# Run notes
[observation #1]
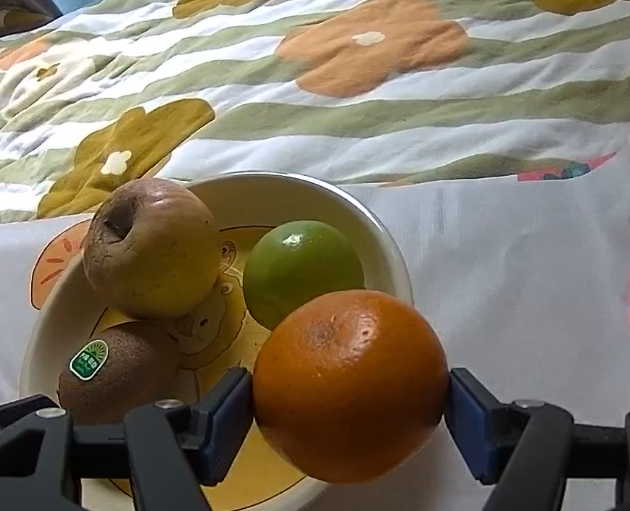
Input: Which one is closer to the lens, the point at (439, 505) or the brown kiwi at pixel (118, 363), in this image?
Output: The point at (439, 505).
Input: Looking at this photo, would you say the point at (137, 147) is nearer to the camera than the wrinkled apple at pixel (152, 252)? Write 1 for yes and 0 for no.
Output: 0
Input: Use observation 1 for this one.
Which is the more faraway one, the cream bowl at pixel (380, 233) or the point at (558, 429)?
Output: The cream bowl at pixel (380, 233).
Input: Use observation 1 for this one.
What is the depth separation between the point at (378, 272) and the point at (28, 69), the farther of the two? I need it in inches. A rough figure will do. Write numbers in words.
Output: Thirty-two inches.
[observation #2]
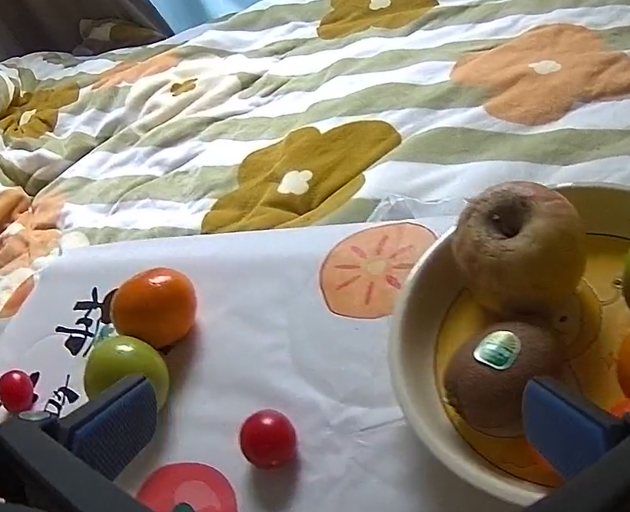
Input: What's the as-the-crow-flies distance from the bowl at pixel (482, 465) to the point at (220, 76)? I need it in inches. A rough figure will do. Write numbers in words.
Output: Forty-one inches.
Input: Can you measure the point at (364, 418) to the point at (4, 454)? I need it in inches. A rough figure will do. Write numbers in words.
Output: Ten inches.
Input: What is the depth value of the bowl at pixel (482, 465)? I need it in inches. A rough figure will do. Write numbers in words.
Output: Ten inches.
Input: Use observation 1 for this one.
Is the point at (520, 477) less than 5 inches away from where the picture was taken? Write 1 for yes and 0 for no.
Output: 1
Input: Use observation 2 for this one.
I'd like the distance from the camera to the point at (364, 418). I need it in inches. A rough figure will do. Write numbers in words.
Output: Twelve inches.
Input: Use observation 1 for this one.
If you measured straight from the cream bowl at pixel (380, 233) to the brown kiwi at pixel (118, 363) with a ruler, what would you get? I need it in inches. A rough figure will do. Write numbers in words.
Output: Five inches.
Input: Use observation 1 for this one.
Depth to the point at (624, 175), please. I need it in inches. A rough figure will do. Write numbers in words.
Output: Ten inches.
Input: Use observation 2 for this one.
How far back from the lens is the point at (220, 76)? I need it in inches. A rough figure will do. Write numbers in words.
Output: Forty-five inches.
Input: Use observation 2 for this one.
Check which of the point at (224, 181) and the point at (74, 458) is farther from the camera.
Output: The point at (224, 181).
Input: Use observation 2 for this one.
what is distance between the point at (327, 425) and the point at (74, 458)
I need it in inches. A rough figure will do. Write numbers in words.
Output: Ten inches.
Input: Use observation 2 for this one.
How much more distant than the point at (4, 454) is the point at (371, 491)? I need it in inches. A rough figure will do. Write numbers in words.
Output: Eight inches.
